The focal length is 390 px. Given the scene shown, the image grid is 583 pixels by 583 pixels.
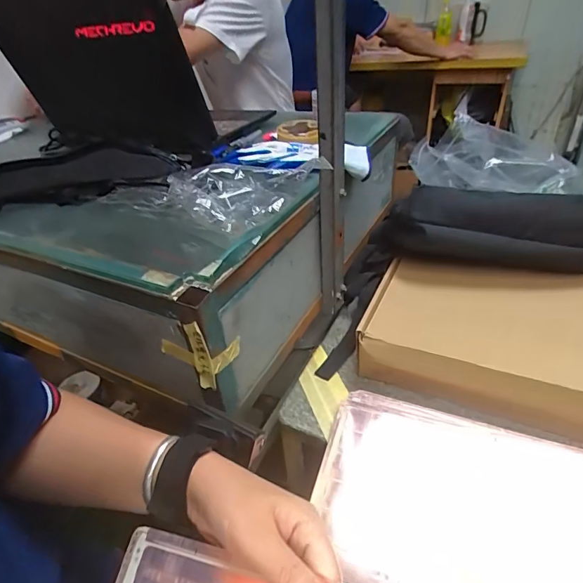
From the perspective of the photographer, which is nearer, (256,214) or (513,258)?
(256,214)

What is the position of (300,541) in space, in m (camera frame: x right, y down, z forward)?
(0.005, 0.159, 0.251)

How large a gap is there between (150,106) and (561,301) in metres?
0.69

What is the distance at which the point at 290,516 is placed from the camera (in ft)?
0.85

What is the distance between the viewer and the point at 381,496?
0.44 m

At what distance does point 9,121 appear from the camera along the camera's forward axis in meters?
0.90

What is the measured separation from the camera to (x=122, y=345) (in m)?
0.43

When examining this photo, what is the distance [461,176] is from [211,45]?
2.334 ft

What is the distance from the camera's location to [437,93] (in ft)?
6.46

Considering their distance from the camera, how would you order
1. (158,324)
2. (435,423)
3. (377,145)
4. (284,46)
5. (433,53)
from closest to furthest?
(158,324), (435,423), (377,145), (284,46), (433,53)

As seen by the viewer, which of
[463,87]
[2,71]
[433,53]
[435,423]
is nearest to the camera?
[435,423]

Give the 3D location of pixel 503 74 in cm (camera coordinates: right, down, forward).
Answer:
(86.0, -88.1, 161.6)

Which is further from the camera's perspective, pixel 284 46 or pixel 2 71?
pixel 284 46

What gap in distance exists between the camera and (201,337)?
0.35 m

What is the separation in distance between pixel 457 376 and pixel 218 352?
0.947 feet

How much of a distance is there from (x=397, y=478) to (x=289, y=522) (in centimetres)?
23.3

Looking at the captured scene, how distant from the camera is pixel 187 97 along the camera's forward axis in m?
0.58

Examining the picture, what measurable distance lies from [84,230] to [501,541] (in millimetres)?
578

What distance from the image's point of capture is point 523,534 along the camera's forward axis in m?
0.40

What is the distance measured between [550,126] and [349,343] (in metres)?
2.23

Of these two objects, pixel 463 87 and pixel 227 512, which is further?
pixel 463 87

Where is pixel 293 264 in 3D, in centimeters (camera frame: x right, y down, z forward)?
(0.3, -3.4, 49.6)

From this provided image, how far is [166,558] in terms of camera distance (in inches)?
10.27
